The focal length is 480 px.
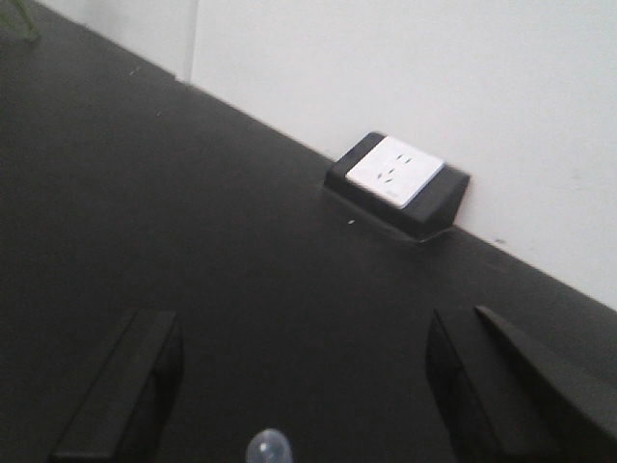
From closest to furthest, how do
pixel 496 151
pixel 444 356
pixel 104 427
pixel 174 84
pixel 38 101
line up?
pixel 104 427 < pixel 444 356 < pixel 496 151 < pixel 38 101 < pixel 174 84

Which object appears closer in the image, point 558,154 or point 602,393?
point 602,393

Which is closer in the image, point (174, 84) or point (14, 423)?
point (14, 423)

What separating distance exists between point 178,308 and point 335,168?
12.02 inches

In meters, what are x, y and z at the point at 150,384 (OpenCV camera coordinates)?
(-0.030, 0.032, 0.092)

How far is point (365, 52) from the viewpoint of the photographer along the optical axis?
2.053 ft

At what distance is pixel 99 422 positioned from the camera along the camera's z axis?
7.7 centimetres

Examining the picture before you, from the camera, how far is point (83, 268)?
373mm

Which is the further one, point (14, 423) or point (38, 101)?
point (38, 101)

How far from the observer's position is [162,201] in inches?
19.29

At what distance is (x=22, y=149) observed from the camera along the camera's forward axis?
1.724ft

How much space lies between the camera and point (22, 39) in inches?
35.85

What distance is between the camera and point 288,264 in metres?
0.44

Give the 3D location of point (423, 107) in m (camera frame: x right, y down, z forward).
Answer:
(0.141, -0.134, 0.587)

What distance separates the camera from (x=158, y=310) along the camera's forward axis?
35.1 cm

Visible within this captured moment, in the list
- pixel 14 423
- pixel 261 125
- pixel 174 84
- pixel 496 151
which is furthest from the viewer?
pixel 174 84

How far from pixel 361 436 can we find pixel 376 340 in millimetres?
92

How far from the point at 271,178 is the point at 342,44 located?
0.700ft

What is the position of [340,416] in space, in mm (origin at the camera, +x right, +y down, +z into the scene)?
(20, 126, 303)

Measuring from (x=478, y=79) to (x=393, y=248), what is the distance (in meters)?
0.21

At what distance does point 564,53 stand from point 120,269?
0.46 m

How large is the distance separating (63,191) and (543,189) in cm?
49.3

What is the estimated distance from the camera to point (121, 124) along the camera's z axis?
64.6cm
